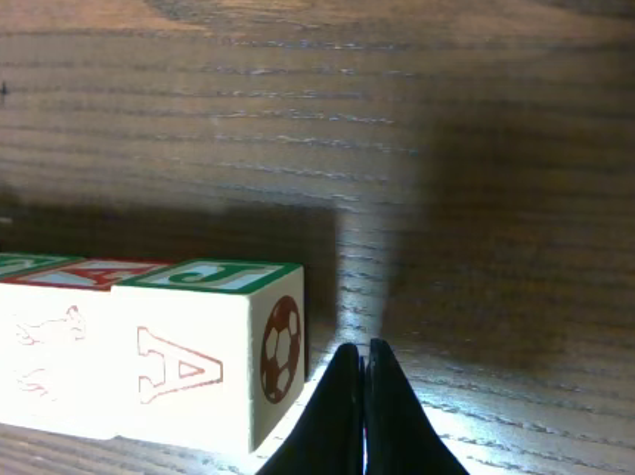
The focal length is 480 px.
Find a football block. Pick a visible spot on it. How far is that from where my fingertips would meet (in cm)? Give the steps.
Where the fingertips would meet: pixel (353, 383), depth ≈ 9.5 cm
Football block: pixel (213, 350), depth ≈ 8.4 cm
Forward = object depth - fingertip depth = 8.4 - 9.5 = -1.1 cm
Right of the fingertips ≈ -2.5 cm
Down from the fingertips ≈ -1.0 cm
Total distance = √(forward² + right² + down²) = √((-1.1)² + (-2.5)² + (-1.0)²) = 2.9 cm
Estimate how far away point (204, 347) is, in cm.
8.5
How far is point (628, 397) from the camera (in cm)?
9.7
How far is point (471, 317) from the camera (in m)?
0.104
